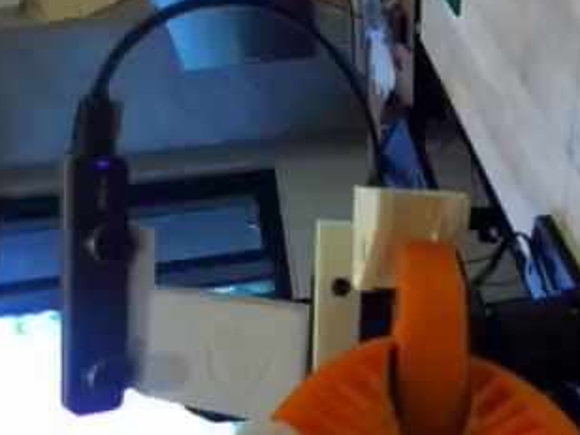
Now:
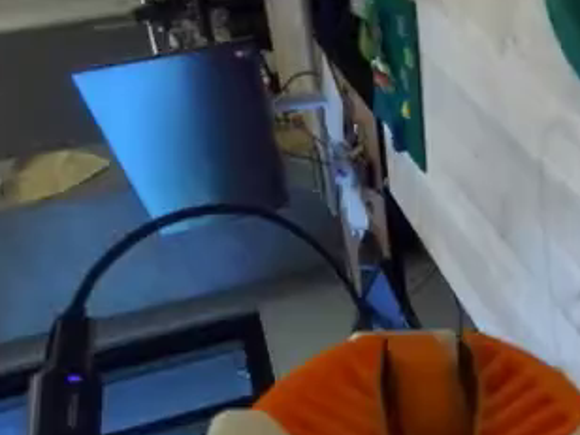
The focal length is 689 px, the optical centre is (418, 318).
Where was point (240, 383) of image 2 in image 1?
[250, 236]
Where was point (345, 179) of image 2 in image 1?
[376, 33]
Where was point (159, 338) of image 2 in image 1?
[173, 181]
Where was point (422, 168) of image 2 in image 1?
[455, 11]
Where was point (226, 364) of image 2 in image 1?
[239, 217]
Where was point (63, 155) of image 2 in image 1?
out of view
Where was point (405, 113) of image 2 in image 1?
out of view
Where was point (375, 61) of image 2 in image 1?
out of view
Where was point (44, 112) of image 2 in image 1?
out of view
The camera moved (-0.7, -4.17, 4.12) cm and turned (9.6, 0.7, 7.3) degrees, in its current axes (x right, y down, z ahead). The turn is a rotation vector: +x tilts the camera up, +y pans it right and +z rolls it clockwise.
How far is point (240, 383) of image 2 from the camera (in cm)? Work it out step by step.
In image 1: (250, 236)
Lens distortion: small
Without the rotation = (250, 236) rotated by (-9.6, -0.7, -7.3) degrees = (240, 374)
Parallax in y = 374 − 383 = -9 px, too small to triangulate
Depth by eye ≈ 360.1 cm
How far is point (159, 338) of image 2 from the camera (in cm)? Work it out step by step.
In image 1: (173, 181)
Lens distortion: small
Without the rotation = (173, 181) rotated by (-9.6, -0.7, -7.3) degrees = (159, 330)
Parallax in y = 330 − 338 = -8 px, too small to triangulate
Depth by eye ≈ 374.3 cm
